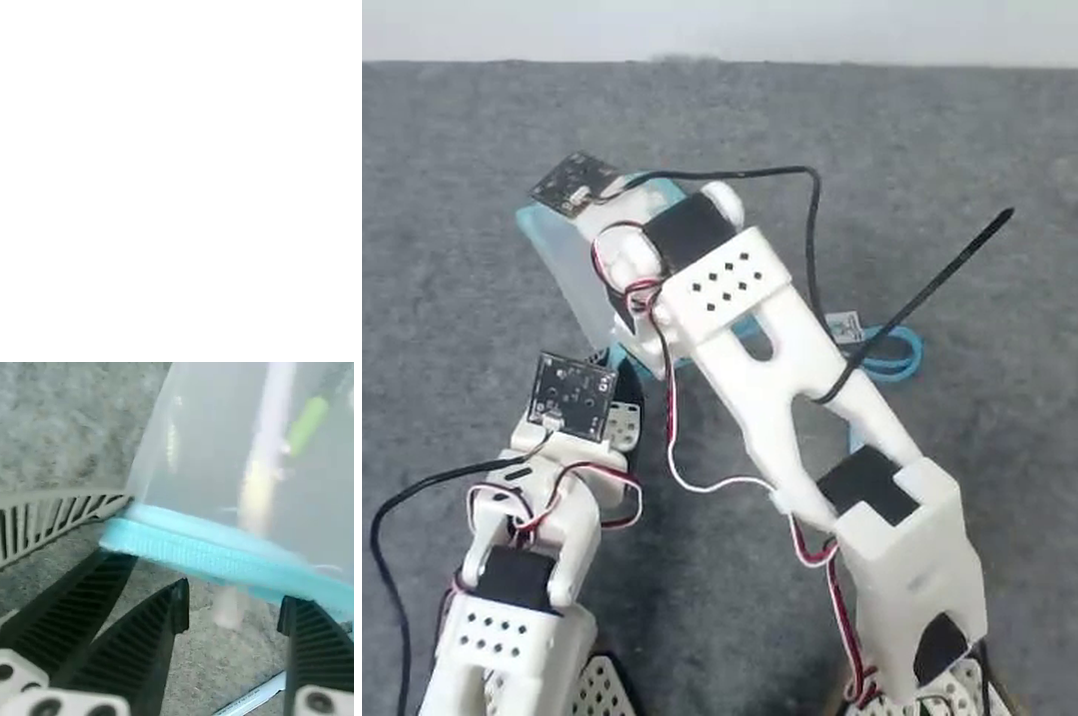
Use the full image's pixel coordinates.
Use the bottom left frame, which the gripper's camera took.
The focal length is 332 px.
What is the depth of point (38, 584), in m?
0.22
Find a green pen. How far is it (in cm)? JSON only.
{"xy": [307, 425], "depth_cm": 18.2}
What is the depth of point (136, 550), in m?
0.12
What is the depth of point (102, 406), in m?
0.19
